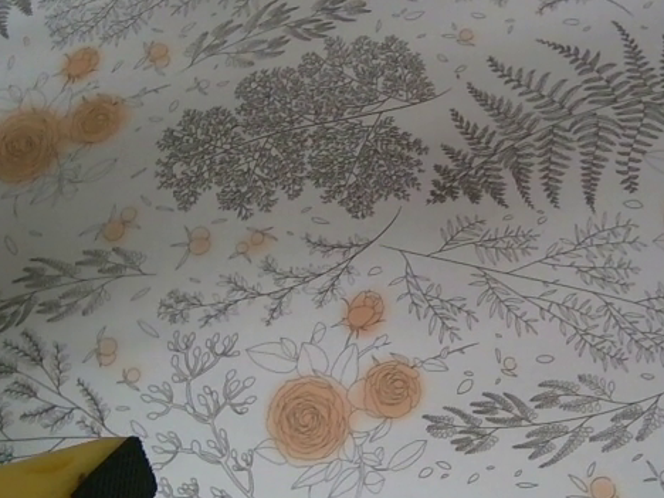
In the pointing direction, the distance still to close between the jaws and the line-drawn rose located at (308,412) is 13.4 cm.
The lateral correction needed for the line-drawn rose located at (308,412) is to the left.
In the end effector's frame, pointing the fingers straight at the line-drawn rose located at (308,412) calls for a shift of 5.0 cm left and 10.8 cm down.
